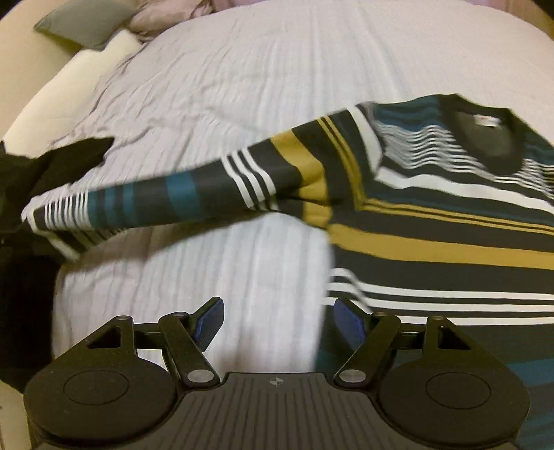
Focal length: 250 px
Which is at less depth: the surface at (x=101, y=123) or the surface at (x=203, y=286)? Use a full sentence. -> Between the surface at (x=203, y=286) and the surface at (x=101, y=123), the nearer to the camera turns out to be the surface at (x=203, y=286).
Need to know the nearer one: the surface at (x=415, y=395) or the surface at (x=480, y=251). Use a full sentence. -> In this photo, of the surface at (x=415, y=395) and the surface at (x=480, y=251), the one closer to the camera is the surface at (x=415, y=395).
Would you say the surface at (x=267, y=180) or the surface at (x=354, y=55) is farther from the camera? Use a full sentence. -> Comparing how far the surface at (x=267, y=180) and the surface at (x=354, y=55) are from the camera, the farther is the surface at (x=354, y=55).
